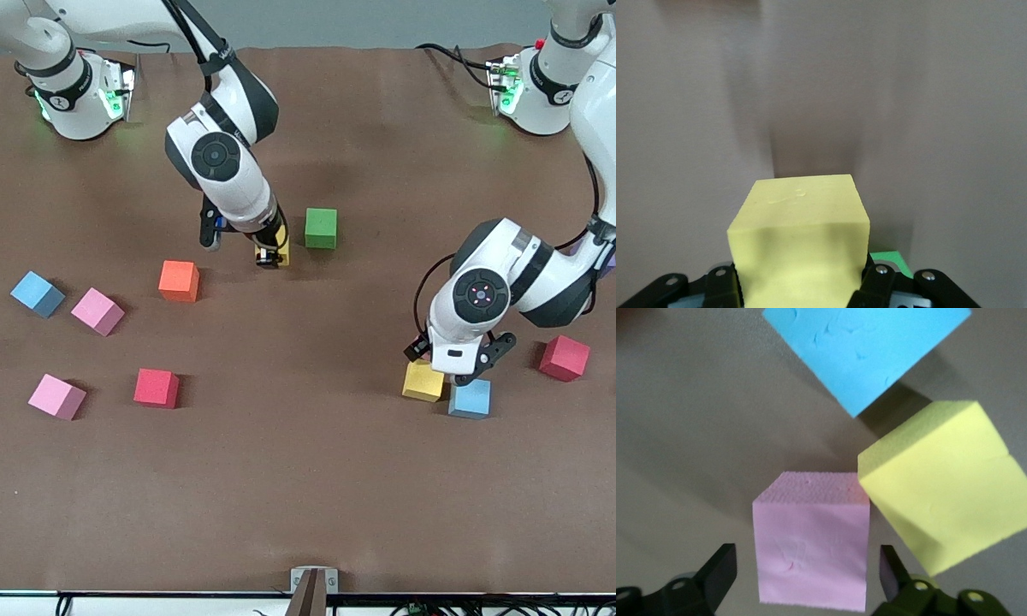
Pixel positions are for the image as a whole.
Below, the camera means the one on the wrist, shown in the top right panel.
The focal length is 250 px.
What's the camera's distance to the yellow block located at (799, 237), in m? Approximately 0.103 metres
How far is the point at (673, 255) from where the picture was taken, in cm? Approximately 20.8 centimetres
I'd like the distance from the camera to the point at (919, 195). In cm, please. Approximately 21.5 centimetres
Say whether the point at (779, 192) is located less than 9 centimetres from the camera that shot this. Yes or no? No
